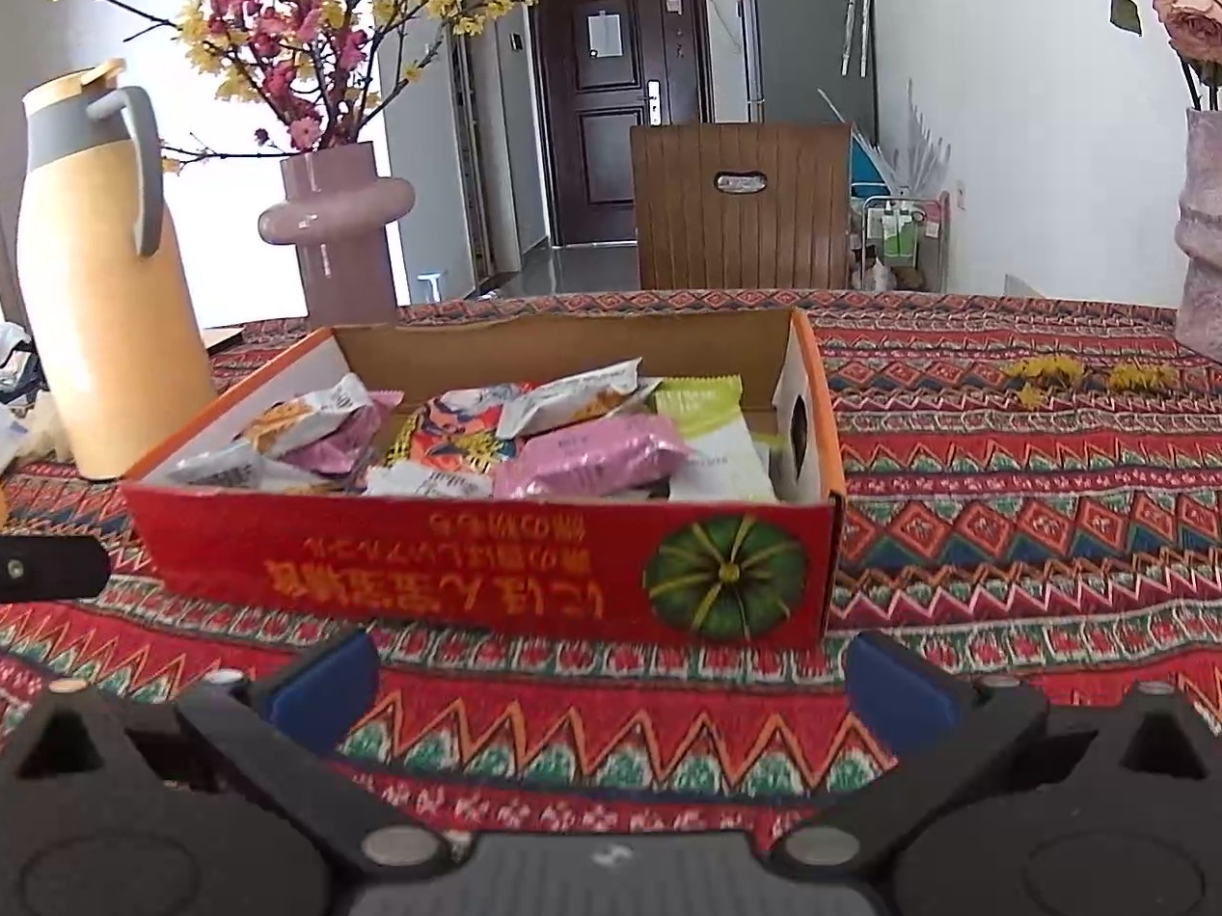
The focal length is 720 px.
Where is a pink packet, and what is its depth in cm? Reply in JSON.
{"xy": [610, 455], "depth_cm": 28.9}
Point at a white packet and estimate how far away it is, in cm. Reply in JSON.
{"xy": [572, 399], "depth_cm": 38.1}
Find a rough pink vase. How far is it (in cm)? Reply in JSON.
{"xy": [336, 212], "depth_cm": 55.9}
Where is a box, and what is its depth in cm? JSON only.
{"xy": [551, 569], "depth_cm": 26.2}
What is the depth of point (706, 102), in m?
4.275
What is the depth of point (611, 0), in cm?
398.4
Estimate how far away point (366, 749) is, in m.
0.236
